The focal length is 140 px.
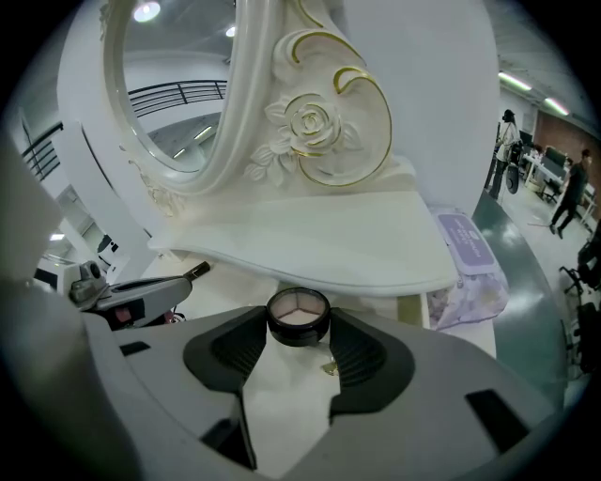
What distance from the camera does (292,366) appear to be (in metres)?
0.134

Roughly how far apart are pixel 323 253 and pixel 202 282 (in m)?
0.294

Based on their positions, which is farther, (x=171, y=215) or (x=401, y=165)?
(x=171, y=215)

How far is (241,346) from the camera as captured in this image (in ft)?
0.208

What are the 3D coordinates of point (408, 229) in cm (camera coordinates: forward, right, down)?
(11.7, 10.4, -0.9)

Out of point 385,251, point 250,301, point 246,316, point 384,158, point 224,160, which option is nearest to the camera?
point 246,316

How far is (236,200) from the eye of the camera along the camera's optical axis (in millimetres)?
259

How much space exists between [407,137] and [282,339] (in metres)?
0.226

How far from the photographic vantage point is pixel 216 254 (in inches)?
7.06

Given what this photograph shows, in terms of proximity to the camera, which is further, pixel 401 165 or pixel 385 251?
pixel 401 165

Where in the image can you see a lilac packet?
(470, 253)

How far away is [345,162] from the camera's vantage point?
0.505 feet

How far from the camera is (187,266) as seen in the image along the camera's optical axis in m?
0.336

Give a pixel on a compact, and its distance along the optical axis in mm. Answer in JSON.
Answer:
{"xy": [299, 316], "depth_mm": 94}

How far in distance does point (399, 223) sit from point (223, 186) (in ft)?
0.909

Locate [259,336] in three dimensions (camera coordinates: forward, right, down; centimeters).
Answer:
(8.3, -2.7, 6.7)

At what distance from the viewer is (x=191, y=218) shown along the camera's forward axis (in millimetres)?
354

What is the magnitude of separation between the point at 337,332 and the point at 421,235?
112mm

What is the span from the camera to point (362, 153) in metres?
0.139
